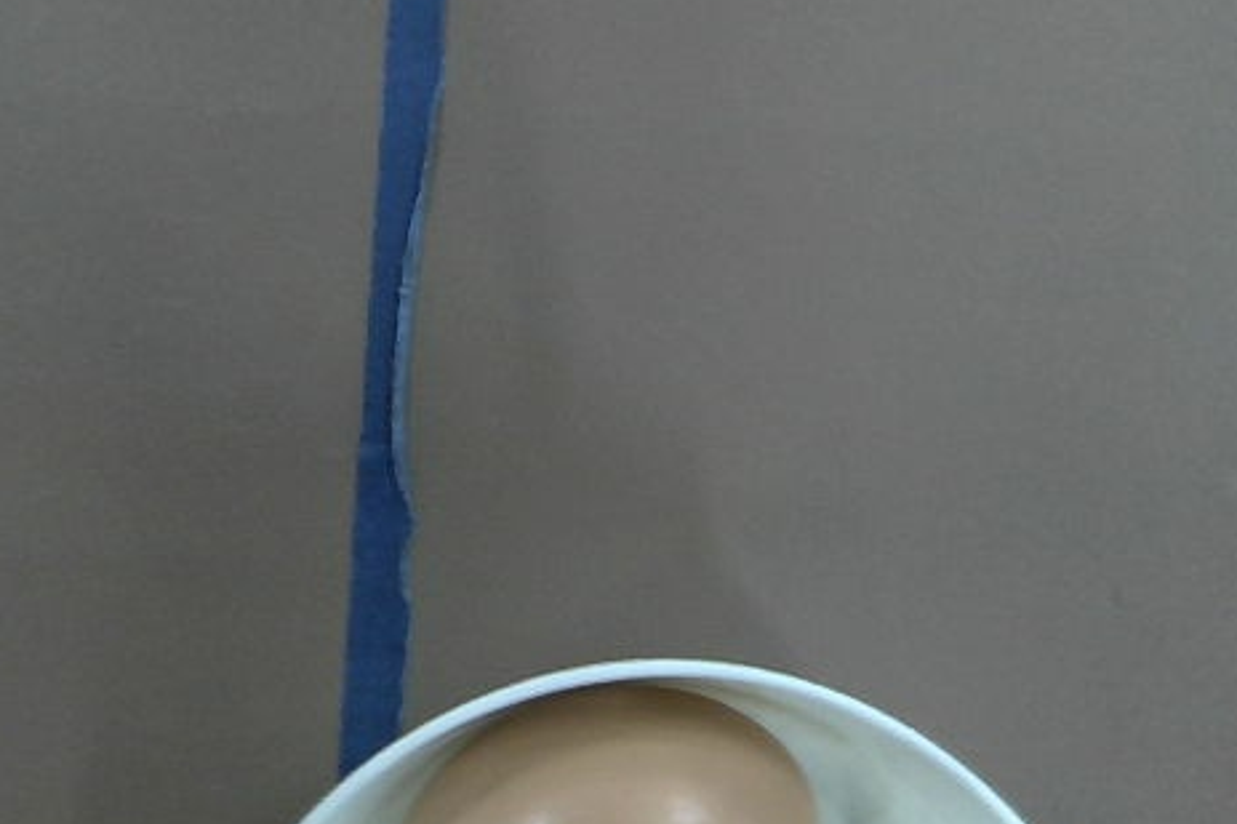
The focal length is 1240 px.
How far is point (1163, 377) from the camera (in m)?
0.211
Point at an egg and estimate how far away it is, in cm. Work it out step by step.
Location: (601, 790)
Endpoints: (425, 790), (809, 790)
Apparent size = 809 − 425 = 384 px
Real size ≈ 5.3 cm
Depth = focal length × real size ÷ apparent size = 1240 × 5.3 ÷ 384 = 17.1 cm
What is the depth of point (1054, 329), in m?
0.211
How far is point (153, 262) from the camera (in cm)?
20.5
